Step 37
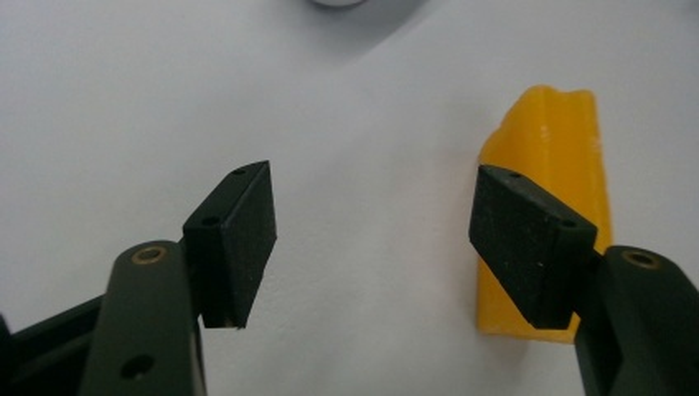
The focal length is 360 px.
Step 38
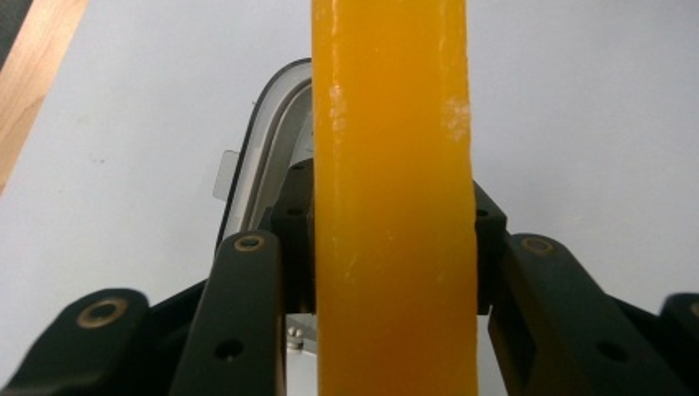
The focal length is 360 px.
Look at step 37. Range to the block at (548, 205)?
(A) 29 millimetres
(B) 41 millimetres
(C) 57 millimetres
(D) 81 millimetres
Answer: D
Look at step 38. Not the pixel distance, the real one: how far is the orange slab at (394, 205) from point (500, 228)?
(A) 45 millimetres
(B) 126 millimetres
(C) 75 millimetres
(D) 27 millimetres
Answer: D
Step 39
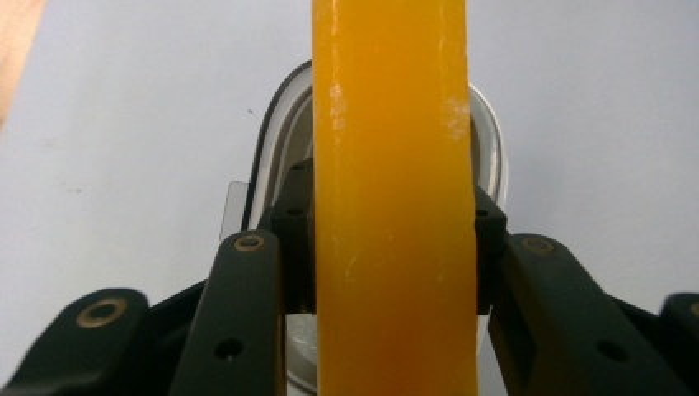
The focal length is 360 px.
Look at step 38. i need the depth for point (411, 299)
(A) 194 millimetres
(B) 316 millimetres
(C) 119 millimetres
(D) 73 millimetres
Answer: D
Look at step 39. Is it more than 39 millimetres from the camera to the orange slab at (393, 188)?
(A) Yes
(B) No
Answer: A
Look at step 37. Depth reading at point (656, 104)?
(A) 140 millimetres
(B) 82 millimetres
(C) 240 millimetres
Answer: C
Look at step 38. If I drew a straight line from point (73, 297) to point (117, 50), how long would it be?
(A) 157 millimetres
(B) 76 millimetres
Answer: A
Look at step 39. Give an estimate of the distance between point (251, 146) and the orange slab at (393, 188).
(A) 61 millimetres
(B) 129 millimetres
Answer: B
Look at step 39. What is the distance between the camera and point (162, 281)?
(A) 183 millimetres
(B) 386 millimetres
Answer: A
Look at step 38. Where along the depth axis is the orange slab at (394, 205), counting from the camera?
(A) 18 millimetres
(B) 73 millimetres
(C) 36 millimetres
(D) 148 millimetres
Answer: B
